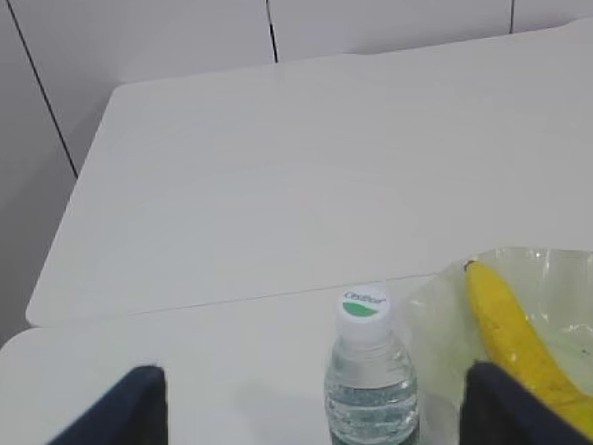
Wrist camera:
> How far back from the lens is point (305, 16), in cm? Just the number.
104
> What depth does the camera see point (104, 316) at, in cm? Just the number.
65
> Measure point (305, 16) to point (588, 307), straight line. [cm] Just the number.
67
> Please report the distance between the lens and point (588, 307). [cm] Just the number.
55
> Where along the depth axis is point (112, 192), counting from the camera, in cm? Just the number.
83
